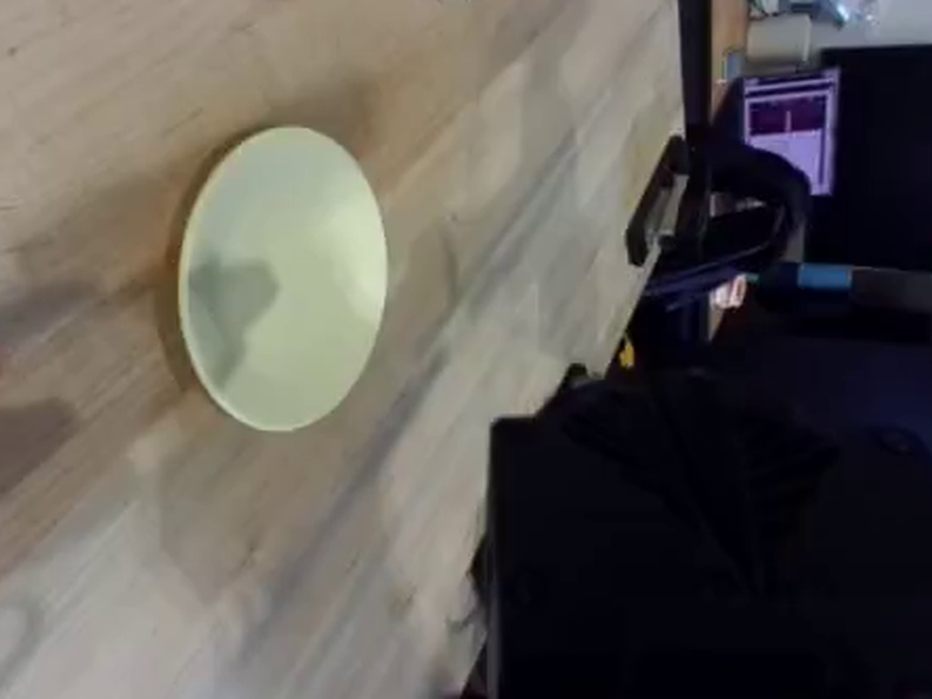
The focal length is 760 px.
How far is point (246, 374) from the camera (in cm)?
27.8
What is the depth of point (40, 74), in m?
0.203
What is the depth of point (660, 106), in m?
0.751
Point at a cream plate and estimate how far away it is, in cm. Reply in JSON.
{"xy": [282, 271], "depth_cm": 29.2}
